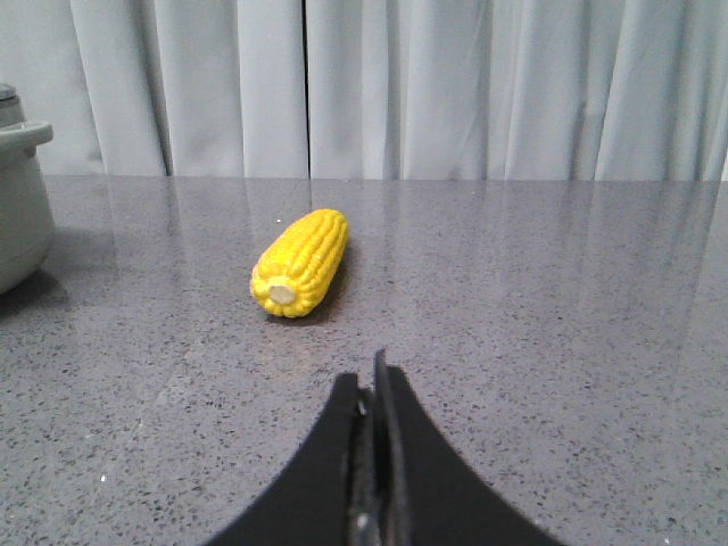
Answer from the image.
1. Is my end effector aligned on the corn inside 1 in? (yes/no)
no
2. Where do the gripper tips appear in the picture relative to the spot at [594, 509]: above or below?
above
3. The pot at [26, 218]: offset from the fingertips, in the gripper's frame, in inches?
left 9.2 in, down 1.5 in and forward 10.8 in
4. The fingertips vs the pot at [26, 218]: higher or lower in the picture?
lower
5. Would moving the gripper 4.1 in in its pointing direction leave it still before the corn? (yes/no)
yes
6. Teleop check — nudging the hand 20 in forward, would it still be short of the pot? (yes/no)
no
